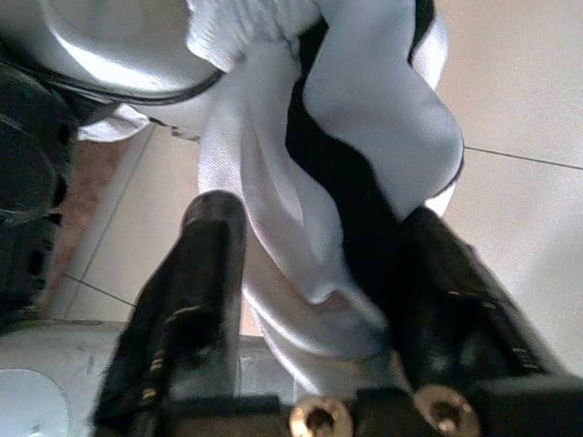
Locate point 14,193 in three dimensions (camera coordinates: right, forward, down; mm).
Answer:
(-130, 172, -9)

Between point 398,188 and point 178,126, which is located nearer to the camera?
point 398,188

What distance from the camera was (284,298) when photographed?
0.088 m

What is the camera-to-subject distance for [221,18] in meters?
0.104

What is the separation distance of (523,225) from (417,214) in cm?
72.9

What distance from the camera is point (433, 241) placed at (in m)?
0.071

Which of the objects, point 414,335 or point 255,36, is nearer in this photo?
point 414,335

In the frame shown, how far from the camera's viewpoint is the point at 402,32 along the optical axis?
88 millimetres

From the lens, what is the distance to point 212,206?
0.279ft

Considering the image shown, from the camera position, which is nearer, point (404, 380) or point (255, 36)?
point (404, 380)

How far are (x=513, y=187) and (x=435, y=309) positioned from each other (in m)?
0.762

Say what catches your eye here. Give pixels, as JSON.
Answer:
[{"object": "garment", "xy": [364, 117]}]

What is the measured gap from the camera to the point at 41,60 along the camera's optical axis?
0.667 ft

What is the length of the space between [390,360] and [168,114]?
0.211m

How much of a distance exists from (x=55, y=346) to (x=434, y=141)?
18.8cm

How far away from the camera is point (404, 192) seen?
0.257 feet

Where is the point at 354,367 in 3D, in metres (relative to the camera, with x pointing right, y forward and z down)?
(0.015, 0.081, 0.034)

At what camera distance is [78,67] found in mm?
205
